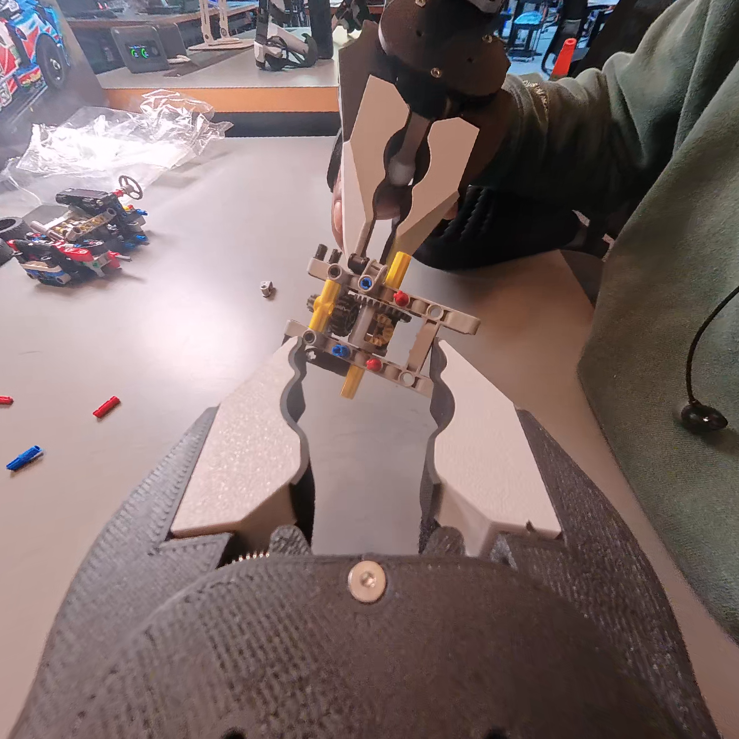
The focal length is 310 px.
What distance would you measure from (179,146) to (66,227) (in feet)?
0.724

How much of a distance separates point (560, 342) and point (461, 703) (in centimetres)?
24.1

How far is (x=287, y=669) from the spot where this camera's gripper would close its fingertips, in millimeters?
124

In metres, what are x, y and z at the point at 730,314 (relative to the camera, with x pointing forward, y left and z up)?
(0.140, -0.163, 0.025)

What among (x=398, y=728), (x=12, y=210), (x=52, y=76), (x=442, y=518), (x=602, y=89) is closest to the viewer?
(x=398, y=728)

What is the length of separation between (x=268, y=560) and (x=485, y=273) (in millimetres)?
291

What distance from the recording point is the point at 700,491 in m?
0.137

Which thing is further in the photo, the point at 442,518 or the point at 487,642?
the point at 442,518

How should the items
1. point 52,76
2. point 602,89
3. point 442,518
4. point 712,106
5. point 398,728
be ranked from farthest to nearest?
point 52,76, point 602,89, point 712,106, point 442,518, point 398,728

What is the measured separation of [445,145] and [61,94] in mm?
614

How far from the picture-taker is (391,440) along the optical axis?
0.185 meters

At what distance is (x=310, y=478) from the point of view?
15.0cm

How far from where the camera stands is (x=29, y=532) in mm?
157

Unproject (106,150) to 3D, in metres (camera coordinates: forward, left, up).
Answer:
(0.398, 0.338, 0.281)

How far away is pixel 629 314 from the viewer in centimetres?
18.8

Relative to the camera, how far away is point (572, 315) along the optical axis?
0.249 m

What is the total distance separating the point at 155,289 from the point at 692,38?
445mm

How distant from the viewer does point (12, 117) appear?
0.404 m

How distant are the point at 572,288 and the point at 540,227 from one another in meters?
0.073

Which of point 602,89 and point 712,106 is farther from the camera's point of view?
point 602,89

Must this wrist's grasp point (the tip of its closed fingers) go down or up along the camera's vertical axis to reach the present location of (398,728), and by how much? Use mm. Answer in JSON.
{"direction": "down", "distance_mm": 57}

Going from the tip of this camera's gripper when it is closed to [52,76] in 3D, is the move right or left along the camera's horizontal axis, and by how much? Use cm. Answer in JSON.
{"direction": "left", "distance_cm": 43.6}

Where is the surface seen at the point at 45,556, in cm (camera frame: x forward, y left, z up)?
(15.0, 15.7, -9.1)

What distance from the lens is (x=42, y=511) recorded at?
0.535ft

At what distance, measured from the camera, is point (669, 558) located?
0.476 ft

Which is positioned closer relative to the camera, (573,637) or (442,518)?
(573,637)

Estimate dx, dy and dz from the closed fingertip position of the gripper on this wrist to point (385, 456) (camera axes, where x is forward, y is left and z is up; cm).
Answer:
(2.6, -0.9, -6.5)
